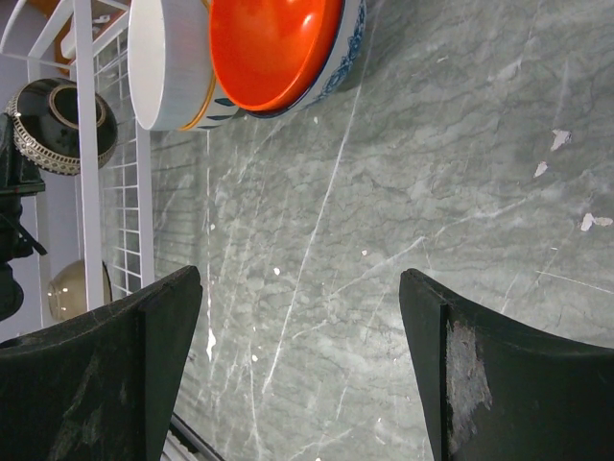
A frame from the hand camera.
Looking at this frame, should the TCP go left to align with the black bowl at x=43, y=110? yes
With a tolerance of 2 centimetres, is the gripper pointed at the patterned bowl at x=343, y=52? no
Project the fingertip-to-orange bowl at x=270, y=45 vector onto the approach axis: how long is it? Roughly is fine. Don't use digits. eighteen centimetres
